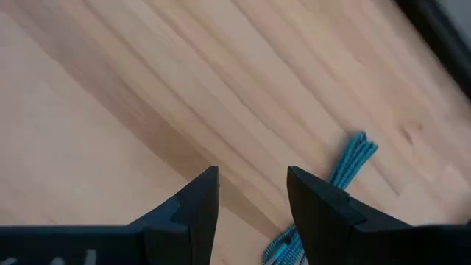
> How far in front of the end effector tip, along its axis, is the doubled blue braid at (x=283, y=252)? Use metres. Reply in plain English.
0.087 m or so.
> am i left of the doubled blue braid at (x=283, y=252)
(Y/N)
Y
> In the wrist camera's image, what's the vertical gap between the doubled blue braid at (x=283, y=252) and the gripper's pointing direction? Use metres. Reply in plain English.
Just 0.141 m down.
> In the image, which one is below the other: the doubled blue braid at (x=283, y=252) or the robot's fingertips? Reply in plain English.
The doubled blue braid at (x=283, y=252) appears below the robot's fingertips in the image.
